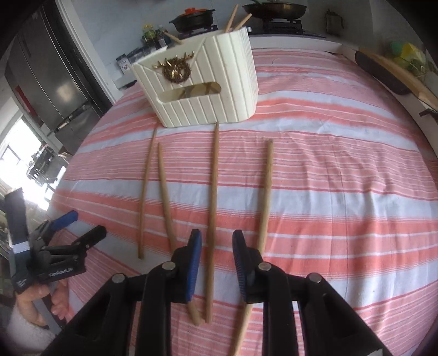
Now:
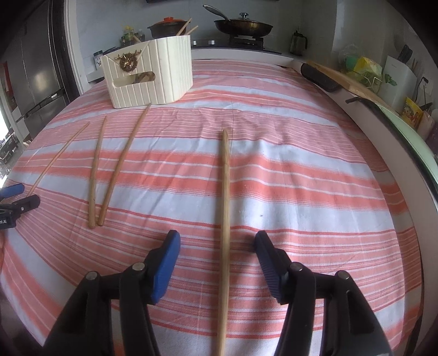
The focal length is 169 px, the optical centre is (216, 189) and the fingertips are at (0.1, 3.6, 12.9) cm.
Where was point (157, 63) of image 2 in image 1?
[222, 71]
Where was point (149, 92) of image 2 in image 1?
[214, 109]
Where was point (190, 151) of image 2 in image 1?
[303, 215]
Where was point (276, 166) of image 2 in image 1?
[386, 229]
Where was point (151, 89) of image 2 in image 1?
[216, 105]
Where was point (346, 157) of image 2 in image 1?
[427, 195]
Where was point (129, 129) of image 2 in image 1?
[204, 170]
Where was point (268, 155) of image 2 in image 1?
[378, 213]
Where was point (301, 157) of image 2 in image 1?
[401, 208]
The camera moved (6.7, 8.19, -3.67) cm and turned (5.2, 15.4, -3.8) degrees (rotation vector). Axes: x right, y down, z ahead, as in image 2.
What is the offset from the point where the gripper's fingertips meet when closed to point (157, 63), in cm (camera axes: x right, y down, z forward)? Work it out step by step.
Match in image 1: (222, 71)
Lens distortion: too large to triangulate
Estimated depth ≈ 20.4 cm
Right of the camera ≈ -9.5 cm
Down from the camera ≈ -20.2 cm
From the fingertips = (right, down, depth) − fingertips = (-9.5, -20.2, 20.4) − (0.1, 3.6, 12.9) = (-9.6, -23.8, 7.5) cm
Would closing now pinch that exact spot? no
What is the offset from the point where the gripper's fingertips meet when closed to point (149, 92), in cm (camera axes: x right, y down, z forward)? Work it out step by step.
Match in image 1: (214, 109)
Lens distortion: too large to triangulate
Estimated depth ≈ 24.9 cm
Right of the camera ≈ -11.9 cm
Down from the camera ≈ -17.2 cm
From the fingertips = (right, down, depth) − fingertips = (-11.9, -17.2, 24.9) − (0.1, 3.6, 12.9) = (-12.0, -20.8, 12.0) cm
Would closing now pinch that exact spot? no
